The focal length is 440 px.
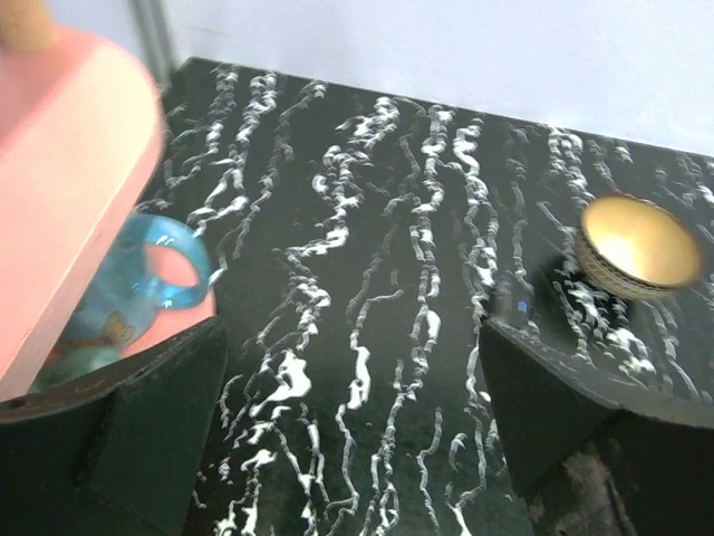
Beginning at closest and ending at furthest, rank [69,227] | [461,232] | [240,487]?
[69,227]
[240,487]
[461,232]

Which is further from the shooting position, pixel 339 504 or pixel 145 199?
pixel 145 199

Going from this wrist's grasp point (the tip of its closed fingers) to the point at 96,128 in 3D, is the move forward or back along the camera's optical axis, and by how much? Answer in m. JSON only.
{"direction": "forward", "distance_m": 0.047}

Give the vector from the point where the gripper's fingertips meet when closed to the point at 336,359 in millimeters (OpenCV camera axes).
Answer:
(-16, 51, 204)

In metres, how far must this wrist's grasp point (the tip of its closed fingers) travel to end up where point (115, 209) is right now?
0.113

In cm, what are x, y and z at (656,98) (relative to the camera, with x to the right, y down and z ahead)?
(37.2, -21.6, 53.7)

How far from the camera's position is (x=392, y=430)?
0.326 m

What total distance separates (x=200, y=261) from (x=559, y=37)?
0.481 metres

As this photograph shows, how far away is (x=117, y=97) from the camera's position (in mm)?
210

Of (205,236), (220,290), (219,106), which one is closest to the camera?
(220,290)

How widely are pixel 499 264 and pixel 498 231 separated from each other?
0.044 metres

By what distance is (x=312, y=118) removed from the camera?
20.95 inches

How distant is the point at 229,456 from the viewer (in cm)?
30.2

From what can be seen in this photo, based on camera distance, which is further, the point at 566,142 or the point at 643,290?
the point at 566,142

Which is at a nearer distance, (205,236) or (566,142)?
(205,236)

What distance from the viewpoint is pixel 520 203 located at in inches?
19.16

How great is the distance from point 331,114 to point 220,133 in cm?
13.8

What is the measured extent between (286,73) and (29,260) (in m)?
0.504

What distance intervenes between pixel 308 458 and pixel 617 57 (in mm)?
550

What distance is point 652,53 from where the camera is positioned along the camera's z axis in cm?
49.7

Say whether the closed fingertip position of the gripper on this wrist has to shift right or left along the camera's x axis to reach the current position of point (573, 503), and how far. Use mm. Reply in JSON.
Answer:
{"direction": "right", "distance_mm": 45}

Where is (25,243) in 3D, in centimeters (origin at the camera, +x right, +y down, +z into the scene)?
(-12.2, -1.0, 15.7)

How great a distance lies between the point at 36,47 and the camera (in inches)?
8.69

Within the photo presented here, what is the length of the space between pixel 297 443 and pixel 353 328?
0.341 ft

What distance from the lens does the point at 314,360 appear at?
0.351 meters

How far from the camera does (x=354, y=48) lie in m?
0.543

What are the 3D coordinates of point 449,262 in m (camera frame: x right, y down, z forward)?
(0.088, -0.009, 0.425)
